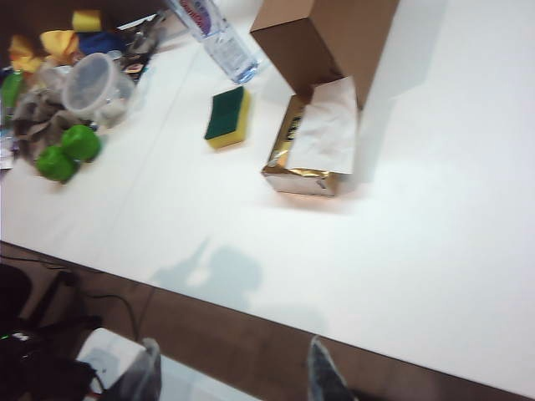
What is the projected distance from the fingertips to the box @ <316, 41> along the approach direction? About 0.429 m along the axis.
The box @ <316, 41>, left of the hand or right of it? Right!
